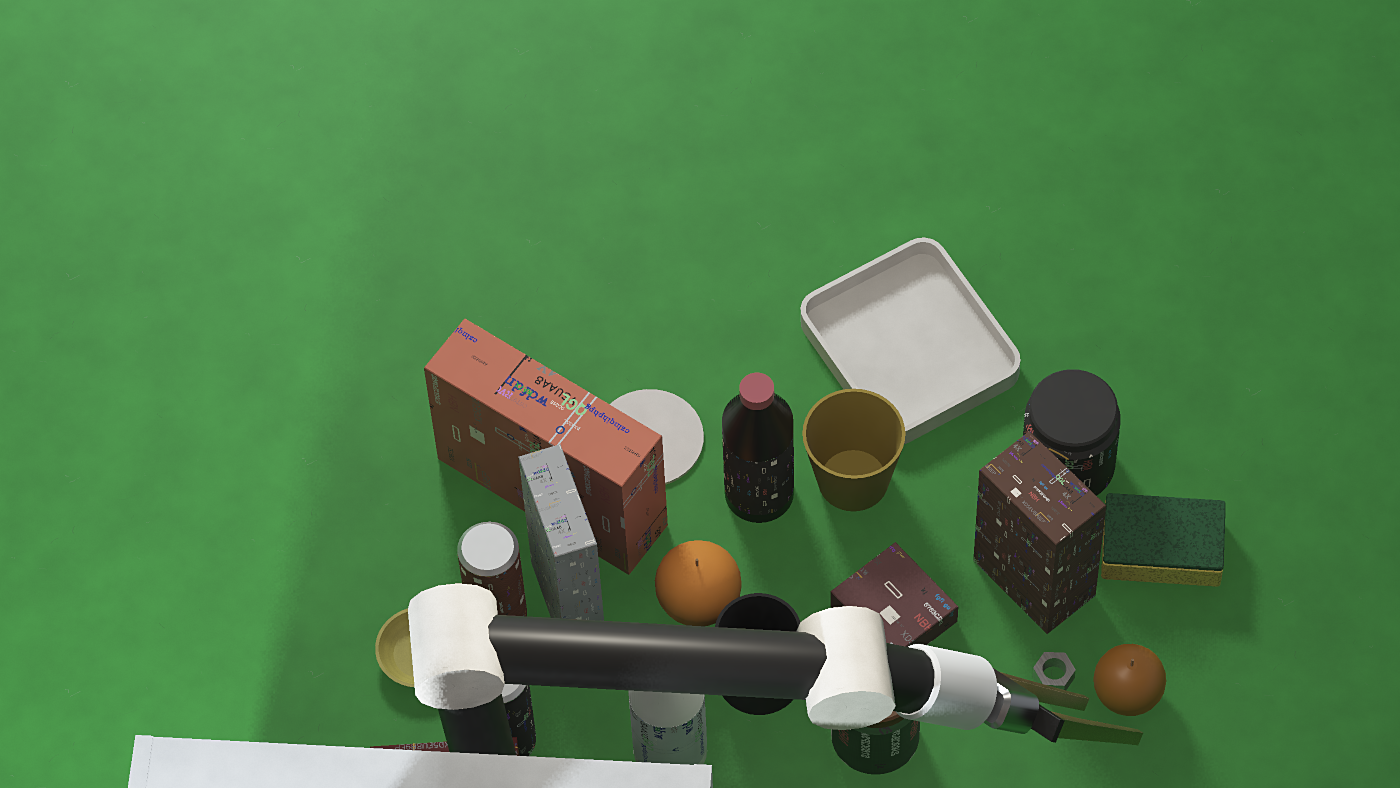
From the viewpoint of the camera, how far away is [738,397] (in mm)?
3836

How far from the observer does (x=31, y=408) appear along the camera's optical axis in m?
4.03

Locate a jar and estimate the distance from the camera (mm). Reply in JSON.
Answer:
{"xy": [1077, 424], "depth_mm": 3875}

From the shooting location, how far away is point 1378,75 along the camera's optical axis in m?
4.18

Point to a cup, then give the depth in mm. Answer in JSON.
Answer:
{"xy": [853, 446], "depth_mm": 3981}

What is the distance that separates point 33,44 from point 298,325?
414 mm

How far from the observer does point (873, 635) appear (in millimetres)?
3371

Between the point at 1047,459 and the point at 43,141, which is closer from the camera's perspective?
the point at 1047,459

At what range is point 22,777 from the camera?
3848 mm

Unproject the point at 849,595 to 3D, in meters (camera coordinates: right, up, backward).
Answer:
(0.131, -0.177, -3.883)

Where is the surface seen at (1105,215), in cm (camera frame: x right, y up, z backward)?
(37.7, 16.6, -410.7)

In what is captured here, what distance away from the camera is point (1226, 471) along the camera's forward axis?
13.026 feet

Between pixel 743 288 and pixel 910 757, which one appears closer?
pixel 910 757

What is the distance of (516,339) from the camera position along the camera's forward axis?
13.306 feet

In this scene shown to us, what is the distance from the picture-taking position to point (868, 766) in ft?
12.50

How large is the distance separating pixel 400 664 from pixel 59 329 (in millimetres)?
478

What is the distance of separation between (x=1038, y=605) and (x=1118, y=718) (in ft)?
0.40

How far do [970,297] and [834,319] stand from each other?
12.6cm
